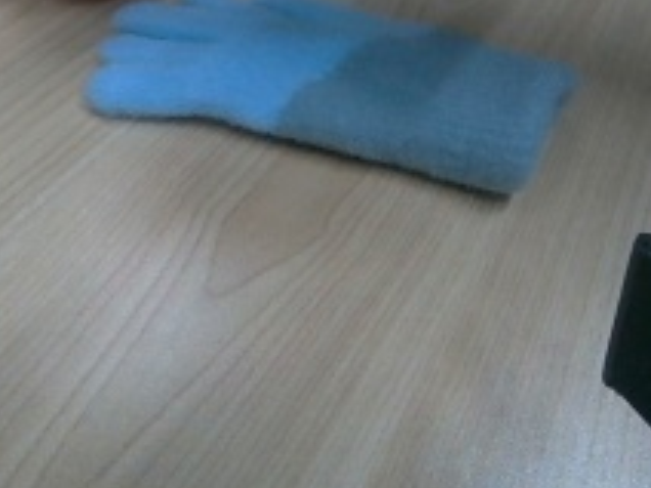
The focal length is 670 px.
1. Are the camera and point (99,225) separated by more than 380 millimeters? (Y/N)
N
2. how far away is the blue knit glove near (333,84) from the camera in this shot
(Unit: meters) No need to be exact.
0.19 meters
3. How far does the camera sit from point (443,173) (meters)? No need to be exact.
0.18 meters
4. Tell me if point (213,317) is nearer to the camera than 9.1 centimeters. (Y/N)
N
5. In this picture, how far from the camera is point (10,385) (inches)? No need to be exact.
5 inches
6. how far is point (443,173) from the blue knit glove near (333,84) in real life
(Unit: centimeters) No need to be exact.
4 centimeters
